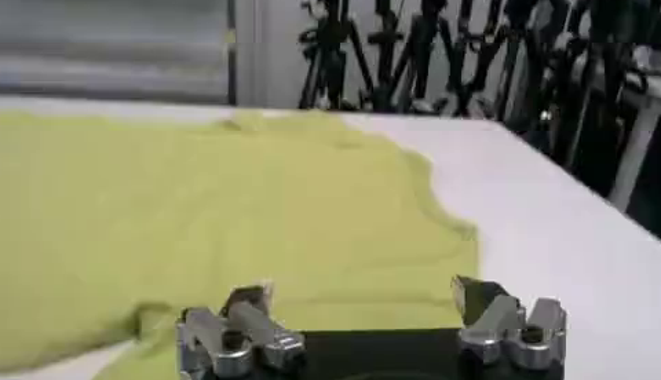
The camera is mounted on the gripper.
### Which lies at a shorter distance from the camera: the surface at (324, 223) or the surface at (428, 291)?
surface at (428, 291)

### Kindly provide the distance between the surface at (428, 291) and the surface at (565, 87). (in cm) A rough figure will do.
124

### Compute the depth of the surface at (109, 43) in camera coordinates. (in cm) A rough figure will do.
142

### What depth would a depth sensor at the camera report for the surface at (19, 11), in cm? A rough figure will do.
138

